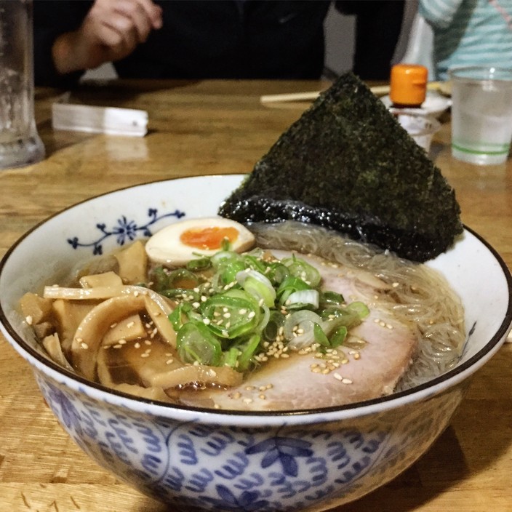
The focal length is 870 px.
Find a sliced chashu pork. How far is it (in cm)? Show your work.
Location: (330, 379)
Endpoints: (221, 408), (397, 319)
Size in the image = sqrt((397 - 221)**2 + (408 - 319)**2) = 197 px
Real size ~ 7.5 cm
Depth = focal length * real size / size in the image = 870 * 7.5 / 197 = 33.1 cm
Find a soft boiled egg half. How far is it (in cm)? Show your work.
Location: (196, 240)
Endpoints: (145, 249), (249, 231)
Size in the image = sqrt((249 - 145)**2 + (249 - 231)**2) = 106 px
Real size ~ 5.0 cm
Depth = focal length * real size / size in the image = 870 * 5.0 / 106 = 41.0 cm
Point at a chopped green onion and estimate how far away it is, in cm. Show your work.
Location: (230, 313)
Endpoints: (201, 313), (260, 313)
Size in the image = 260 - 201 = 59 px
Real size ~ 2.2 cm
Depth = focal length * real size / size in the image = 870 * 2.2 / 59 = 32.4 cm
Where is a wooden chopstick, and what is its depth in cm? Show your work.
Location: (315, 94)
Endpoints: (260, 99), (440, 84)
Size in the image = sqrt((440 - 260)**2 + (99 - 84)**2) = 181 px
Real size ~ 15.4 cm
Depth = focal length * real size / size in the image = 870 * 15.4 / 181 = 74.0 cm
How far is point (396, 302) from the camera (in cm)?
38.9
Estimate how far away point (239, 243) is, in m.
0.42
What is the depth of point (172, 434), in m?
0.27
